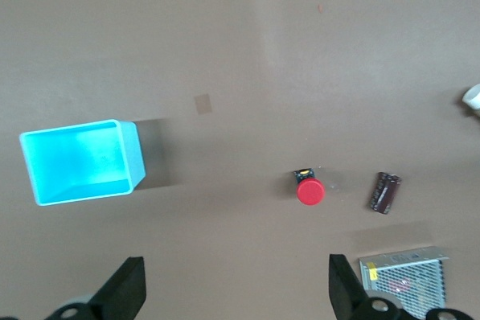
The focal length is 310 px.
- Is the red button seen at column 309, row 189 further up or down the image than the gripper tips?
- up
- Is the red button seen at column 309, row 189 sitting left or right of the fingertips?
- right
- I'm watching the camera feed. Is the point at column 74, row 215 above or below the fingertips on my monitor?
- above
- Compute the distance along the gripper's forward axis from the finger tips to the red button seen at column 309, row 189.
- 26.7 cm
